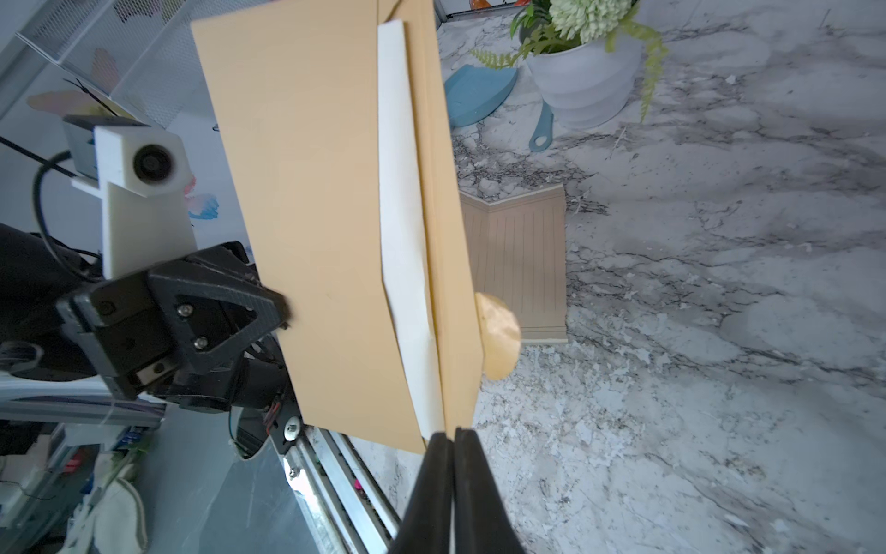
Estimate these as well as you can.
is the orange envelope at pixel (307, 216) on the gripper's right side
no
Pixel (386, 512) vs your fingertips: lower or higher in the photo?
lower
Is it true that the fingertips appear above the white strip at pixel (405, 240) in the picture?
no
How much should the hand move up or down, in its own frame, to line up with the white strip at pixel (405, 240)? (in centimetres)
up: 4.5 cm
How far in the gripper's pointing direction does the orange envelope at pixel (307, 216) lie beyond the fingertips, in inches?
3.0 in
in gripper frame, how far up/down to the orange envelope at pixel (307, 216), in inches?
up: 1.9 in
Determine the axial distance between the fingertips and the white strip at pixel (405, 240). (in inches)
2.0 in
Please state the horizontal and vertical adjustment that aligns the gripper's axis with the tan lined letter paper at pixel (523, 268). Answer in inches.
right: 3.5 in and down: 2.7 in
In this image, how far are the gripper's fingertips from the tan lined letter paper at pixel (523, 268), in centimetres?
28.9 cm
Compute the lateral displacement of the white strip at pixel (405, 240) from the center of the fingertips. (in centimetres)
left: 1.7 cm
